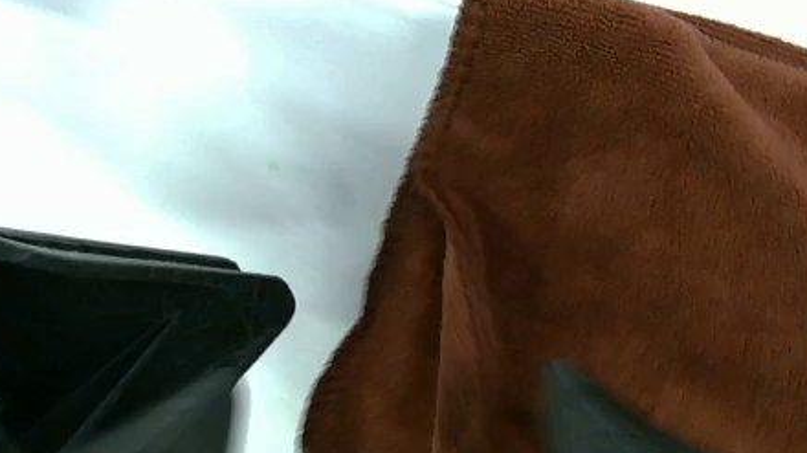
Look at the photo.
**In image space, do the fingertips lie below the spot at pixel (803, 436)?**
no

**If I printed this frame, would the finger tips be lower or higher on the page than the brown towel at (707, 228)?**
lower

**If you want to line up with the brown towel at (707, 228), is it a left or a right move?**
right

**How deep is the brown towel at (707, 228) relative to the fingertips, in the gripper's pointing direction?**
approx. 0.037 metres

